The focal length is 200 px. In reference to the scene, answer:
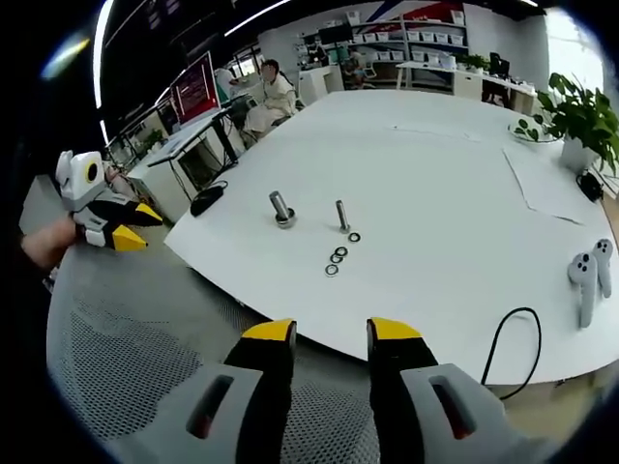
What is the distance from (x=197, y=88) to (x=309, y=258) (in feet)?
2.499

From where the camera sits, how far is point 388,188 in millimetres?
364

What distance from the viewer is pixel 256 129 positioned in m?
2.380

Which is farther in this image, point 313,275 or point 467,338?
point 313,275

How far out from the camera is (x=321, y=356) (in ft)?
0.700

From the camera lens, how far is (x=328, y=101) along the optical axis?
0.884 m

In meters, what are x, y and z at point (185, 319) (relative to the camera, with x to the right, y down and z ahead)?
(-0.245, 0.156, 0.274)

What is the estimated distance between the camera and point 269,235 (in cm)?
35.6

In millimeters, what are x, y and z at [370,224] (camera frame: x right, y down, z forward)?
(74, -10, 320)

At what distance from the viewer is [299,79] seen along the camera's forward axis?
2867 mm

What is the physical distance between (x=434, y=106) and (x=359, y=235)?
728 millimetres

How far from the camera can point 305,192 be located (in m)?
0.411

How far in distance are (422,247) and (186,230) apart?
0.529m

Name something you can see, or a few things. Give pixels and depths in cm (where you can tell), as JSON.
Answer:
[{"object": "black cable", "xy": [540, 347]}, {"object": "thin stud", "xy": [341, 214], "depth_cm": 29.5}, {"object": "black mouse", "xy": [205, 199], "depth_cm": 47.4}, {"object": "thick threaded stud", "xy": [282, 207], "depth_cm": 33.3}, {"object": "person", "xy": [273, 92]}]

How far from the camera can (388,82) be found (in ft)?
13.069

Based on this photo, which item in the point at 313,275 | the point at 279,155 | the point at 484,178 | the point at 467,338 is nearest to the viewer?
the point at 467,338

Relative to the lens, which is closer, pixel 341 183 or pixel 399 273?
pixel 399 273

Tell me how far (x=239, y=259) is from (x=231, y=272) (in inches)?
1.06
